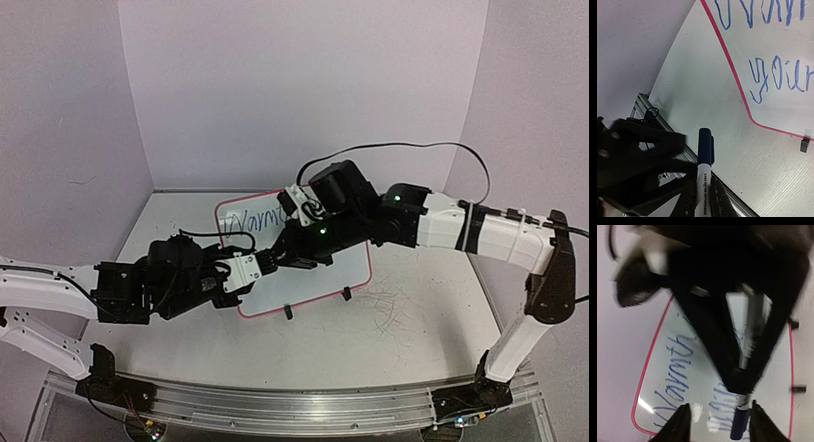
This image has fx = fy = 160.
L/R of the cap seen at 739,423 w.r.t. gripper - right
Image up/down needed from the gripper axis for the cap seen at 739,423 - down
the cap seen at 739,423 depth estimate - 10.0 centimeters
